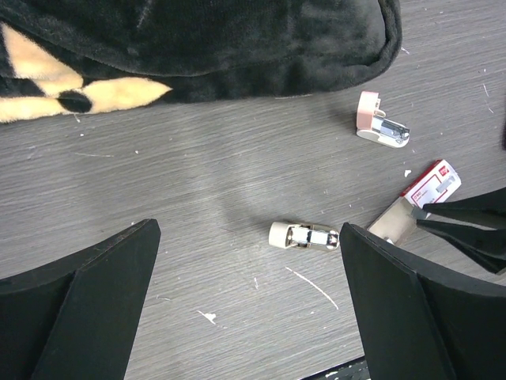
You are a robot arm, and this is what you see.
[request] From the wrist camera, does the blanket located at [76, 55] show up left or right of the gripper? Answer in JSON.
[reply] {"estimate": "left"}
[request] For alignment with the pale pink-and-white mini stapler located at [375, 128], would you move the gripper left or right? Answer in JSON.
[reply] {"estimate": "right"}
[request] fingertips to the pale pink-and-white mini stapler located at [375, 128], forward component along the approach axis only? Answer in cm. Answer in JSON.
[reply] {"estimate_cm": 18.7}
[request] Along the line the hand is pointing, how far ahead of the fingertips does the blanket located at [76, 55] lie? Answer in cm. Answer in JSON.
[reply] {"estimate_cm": 13.6}
